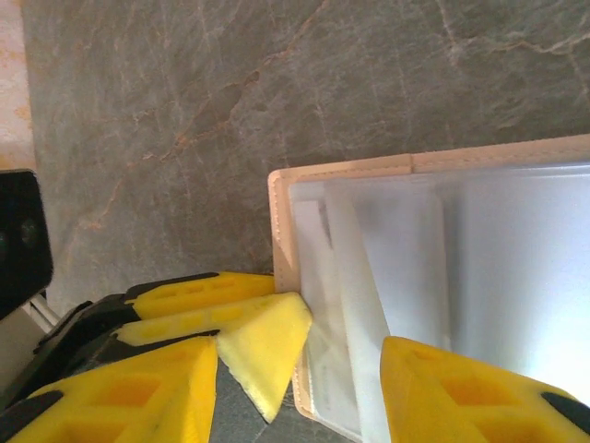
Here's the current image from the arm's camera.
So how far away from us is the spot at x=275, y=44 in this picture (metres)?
0.148
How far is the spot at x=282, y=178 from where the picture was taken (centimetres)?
14.2
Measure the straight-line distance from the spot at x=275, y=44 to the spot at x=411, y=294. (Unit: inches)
4.4
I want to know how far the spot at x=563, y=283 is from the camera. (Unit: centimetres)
8.3
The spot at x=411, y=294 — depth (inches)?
4.3
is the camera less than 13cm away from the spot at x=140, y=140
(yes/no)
No.
